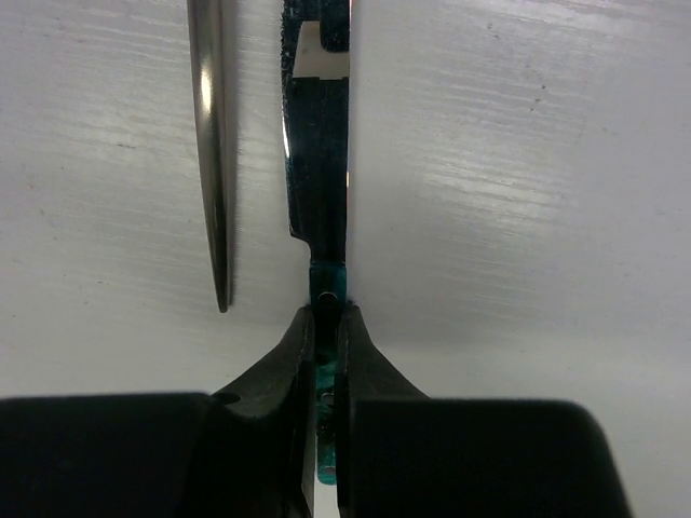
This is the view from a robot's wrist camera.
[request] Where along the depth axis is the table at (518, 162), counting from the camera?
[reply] ~12.3 cm
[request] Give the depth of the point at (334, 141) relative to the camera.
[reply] ~11.4 cm
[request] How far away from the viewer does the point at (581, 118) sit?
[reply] ~11.6 cm
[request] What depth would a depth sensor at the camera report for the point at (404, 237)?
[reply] ~13.5 cm
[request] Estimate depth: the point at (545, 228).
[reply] ~13.3 cm
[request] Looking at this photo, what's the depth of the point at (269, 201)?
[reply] ~12.9 cm
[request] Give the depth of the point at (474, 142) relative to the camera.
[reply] ~12.0 cm
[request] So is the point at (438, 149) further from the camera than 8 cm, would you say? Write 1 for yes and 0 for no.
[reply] 1
